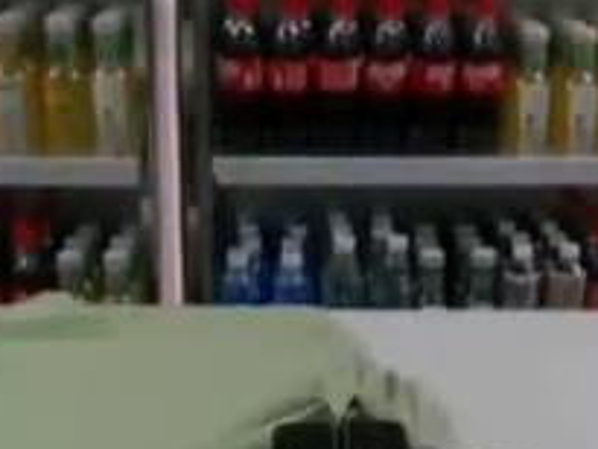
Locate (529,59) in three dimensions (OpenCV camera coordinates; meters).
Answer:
(0.340, -0.240, 1.416)

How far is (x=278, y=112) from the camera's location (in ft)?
4.756

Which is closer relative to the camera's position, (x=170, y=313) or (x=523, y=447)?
(x=523, y=447)

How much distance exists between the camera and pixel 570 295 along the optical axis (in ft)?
4.860

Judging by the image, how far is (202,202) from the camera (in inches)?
54.94

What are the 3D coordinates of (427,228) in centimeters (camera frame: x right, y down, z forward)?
(21.4, 0.9, 159.2)

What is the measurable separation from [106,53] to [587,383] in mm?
1032

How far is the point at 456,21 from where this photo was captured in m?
1.428

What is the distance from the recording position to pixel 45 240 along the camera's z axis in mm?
1499

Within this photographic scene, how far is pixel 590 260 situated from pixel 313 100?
1.619 feet

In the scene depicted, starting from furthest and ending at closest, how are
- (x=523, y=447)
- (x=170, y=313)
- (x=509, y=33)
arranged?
(x=509, y=33) → (x=170, y=313) → (x=523, y=447)

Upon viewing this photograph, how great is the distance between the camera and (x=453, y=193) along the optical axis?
1679 millimetres

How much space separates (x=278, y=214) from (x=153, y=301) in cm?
33.2

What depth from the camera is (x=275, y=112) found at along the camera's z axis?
145.0 cm

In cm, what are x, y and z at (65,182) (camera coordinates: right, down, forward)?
(-33.4, -5.9, 143.1)

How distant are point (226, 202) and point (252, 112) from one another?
243mm

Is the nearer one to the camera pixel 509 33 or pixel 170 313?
pixel 170 313

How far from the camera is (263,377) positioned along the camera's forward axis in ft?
1.746

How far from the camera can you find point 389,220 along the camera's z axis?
1.596 m

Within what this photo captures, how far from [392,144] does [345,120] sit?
7.8cm

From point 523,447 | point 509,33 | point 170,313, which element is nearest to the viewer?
point 523,447

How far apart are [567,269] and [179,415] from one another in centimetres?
109.0
